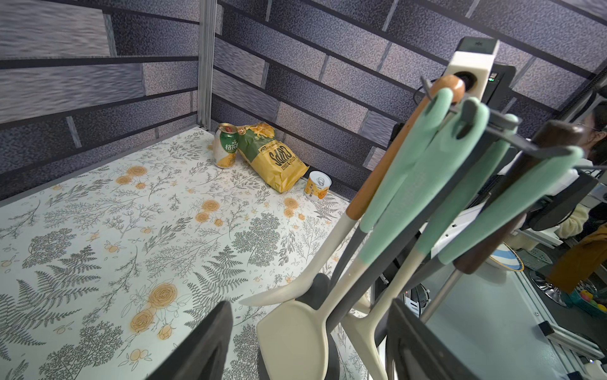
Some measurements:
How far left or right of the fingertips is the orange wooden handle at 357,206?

right: 4 cm

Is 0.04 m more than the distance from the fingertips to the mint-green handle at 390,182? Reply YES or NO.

NO

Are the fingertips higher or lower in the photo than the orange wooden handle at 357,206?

lower

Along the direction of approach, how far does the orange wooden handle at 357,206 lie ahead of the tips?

10 cm

